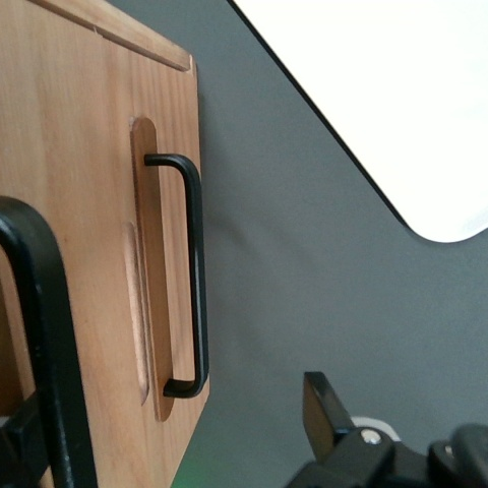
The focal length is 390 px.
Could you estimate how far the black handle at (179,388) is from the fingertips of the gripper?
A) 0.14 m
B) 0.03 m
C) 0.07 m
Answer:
A
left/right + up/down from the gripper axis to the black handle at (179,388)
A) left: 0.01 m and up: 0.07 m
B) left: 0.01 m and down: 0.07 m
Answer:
B
